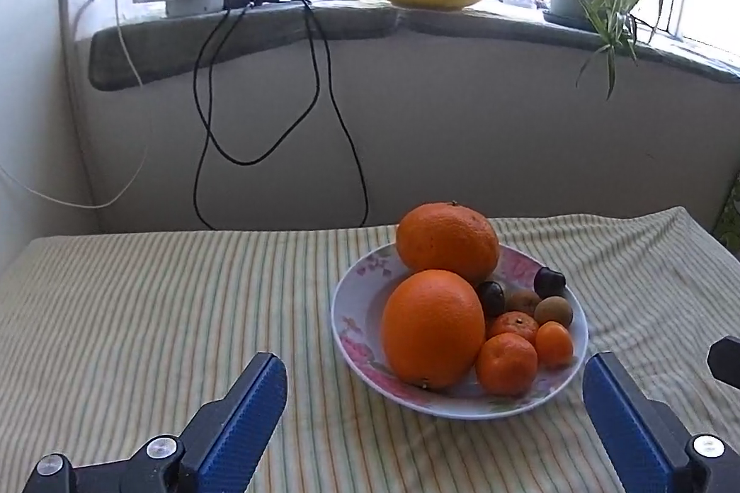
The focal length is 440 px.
Hey, how wide's the fruit group @ (433, 317)? Give it in centimeters. About 6.1 centimetres.
How far back from the lens is the plate @ (366, 285)? Give it in centimeters. Roughly 31.9 centimetres from the viewpoint.
Give the depth of the fruit group @ (433, 317) relative to the camera. Give it in centimeters. The camera is 24.4 centimetres from the fruit group @ (433, 317).
